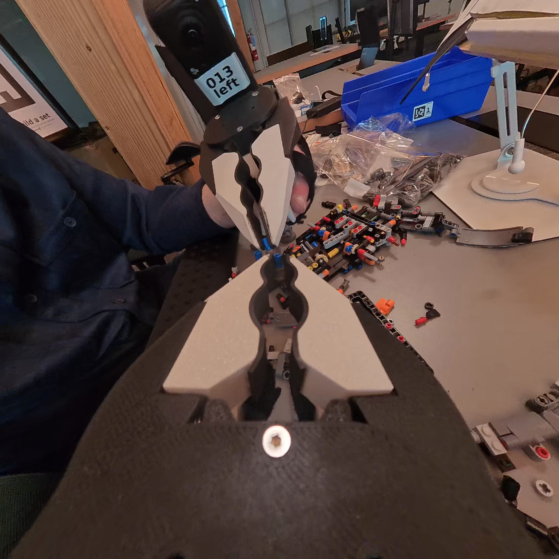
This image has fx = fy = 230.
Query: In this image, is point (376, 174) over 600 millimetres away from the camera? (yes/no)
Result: no
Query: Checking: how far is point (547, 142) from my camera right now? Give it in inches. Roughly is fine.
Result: The estimated depth of point (547, 142) from the camera is 15 inches.
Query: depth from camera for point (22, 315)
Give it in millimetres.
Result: Point (22, 315) lies at roughly 279 millimetres from the camera.
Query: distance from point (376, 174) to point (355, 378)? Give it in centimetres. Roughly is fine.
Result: The Euclidean distance from point (376, 174) to point (355, 378) measures 42 centimetres.
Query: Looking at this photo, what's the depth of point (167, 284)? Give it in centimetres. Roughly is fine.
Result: The camera is separated from point (167, 284) by 50 centimetres.
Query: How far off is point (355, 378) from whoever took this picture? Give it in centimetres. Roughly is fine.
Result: From the lens, point (355, 378) is about 7 centimetres away.
